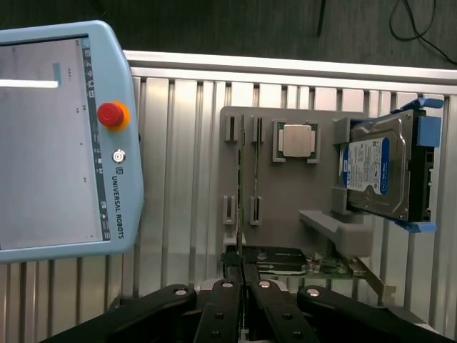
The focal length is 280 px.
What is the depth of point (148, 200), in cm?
39.6
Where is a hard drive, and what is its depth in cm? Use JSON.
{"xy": [386, 166], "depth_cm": 28.1}
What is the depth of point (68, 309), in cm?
39.9
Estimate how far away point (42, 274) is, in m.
0.398
